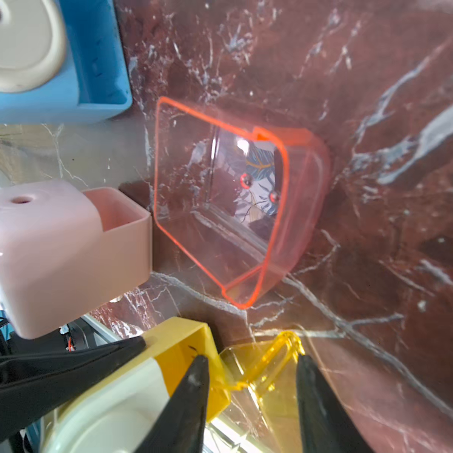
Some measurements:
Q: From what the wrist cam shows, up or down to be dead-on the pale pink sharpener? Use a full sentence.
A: Going by the hand-eye camera, the hand must shift toward the pale pink sharpener up.
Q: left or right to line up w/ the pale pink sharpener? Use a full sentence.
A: To line up with the pale pink sharpener, the gripper must shift left.
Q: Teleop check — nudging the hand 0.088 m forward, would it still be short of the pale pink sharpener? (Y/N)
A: N.
